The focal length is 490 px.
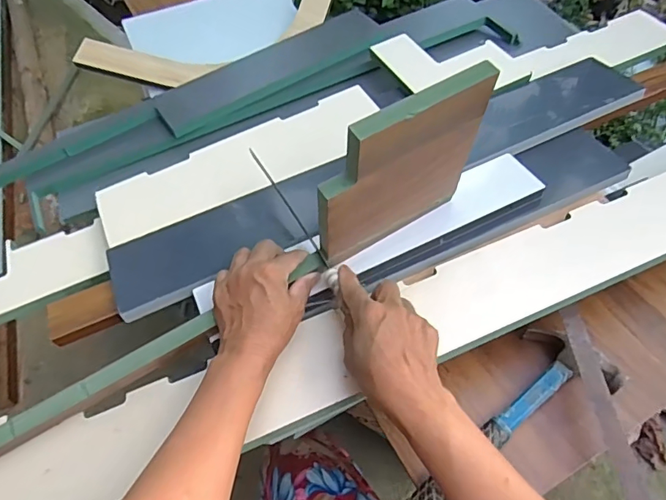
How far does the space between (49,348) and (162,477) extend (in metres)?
0.934

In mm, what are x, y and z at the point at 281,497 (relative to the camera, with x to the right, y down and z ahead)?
(-58, 281, 554)

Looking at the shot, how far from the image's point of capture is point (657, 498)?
3.081 feet

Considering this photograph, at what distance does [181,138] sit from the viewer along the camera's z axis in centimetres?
71.0

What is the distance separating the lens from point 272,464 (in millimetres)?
586

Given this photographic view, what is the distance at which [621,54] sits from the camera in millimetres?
686

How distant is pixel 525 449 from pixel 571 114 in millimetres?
408

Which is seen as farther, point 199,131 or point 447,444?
point 199,131

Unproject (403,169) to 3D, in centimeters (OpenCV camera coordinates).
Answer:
(6.2, -7.1, 42.5)

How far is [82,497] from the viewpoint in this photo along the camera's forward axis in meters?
0.418

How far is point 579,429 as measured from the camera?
1.595ft

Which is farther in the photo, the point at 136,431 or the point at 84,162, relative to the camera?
the point at 84,162

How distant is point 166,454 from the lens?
34.1cm

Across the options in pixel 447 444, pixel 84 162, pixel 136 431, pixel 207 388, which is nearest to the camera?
pixel 447 444

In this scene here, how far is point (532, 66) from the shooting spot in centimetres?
67.4

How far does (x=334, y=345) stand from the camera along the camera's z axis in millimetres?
475

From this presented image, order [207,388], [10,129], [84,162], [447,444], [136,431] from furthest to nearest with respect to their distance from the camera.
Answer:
1. [10,129]
2. [84,162]
3. [136,431]
4. [207,388]
5. [447,444]

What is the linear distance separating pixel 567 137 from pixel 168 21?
762 mm

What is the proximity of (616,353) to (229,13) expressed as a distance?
0.886 metres

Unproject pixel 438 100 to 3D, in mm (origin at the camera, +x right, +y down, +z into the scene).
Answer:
(81, -115, 371)

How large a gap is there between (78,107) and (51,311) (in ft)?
4.140

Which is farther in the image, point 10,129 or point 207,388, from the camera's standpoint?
point 10,129

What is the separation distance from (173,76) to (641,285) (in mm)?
725
